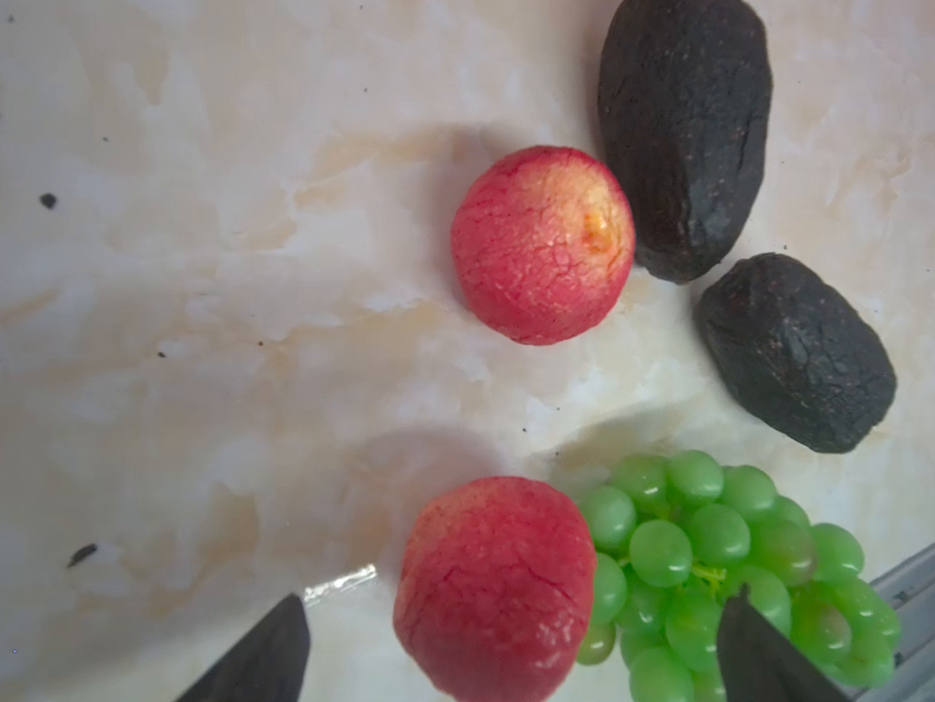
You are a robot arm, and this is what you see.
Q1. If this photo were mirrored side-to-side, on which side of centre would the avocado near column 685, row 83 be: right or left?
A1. left

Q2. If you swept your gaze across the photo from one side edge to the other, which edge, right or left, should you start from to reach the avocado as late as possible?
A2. left

